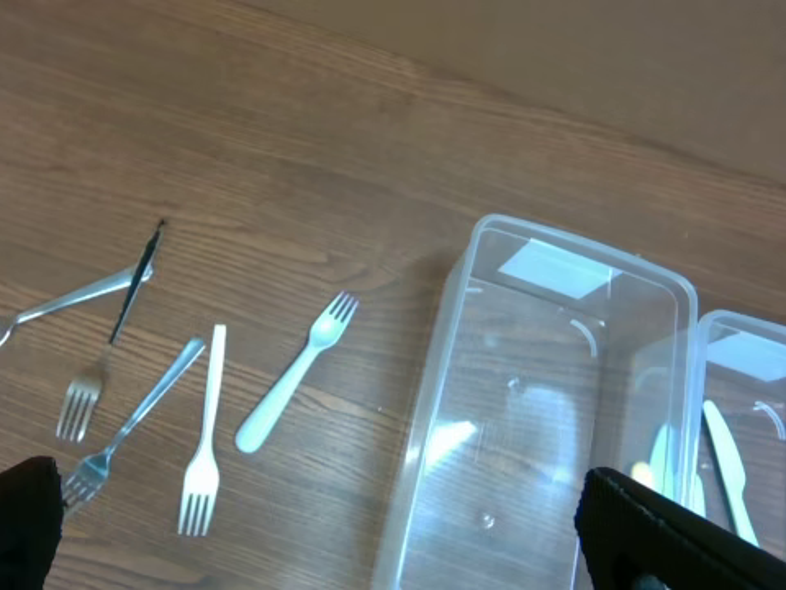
(1) If this photo were mirrored by mistake, on which side of the white handle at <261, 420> would the metal fork at <89, 382> appear, left or right?
Solution: right
(2) To keep clear of the white plastic fork at <202, 469>, which way should the gripper head, right or left, from the camera's view?
Solution: right
(3) If someone behind the camera can't find the metal fork at <89, 382>, should I say check to the left or right of the white handle?
Solution: left
